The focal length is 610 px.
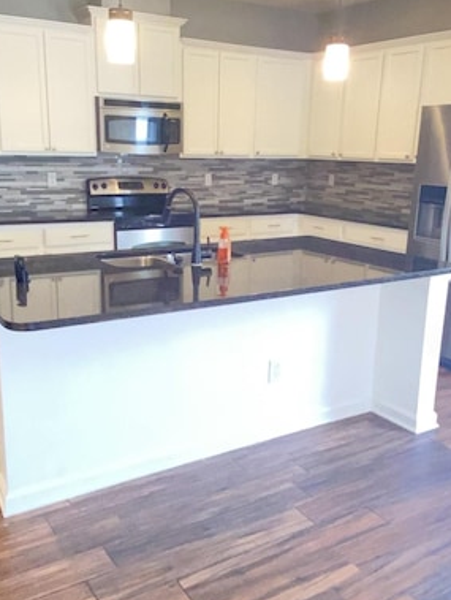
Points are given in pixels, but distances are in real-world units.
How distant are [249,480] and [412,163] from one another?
356cm

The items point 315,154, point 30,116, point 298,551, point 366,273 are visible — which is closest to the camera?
point 298,551

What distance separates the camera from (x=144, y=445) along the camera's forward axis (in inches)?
109

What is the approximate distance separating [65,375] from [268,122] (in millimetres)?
4154

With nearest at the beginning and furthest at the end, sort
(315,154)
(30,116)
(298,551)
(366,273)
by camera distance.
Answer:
1. (298,551)
2. (366,273)
3. (30,116)
4. (315,154)

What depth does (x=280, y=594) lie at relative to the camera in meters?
2.07

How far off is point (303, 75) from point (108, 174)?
2.27 metres

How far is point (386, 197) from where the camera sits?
5.72 m

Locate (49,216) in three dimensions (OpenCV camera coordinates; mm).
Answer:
(-1465, -694, 5021)

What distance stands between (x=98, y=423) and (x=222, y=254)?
0.93m

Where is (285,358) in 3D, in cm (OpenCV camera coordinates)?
(31, 30, 313)

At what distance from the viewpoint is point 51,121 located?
4675mm

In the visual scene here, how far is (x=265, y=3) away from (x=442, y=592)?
5419 millimetres

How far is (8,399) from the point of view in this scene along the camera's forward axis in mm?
2362

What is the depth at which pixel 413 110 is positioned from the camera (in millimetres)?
5038

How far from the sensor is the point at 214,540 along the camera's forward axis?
2335mm

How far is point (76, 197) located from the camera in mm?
5136

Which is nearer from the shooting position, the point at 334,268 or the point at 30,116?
the point at 334,268

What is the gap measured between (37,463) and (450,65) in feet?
13.6

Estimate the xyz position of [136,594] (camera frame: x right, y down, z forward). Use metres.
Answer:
(-0.30, 1.00, 2.05)

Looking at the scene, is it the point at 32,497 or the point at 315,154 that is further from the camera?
the point at 315,154

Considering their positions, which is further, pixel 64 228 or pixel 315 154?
pixel 315 154

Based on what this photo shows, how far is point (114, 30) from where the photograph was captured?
236 cm
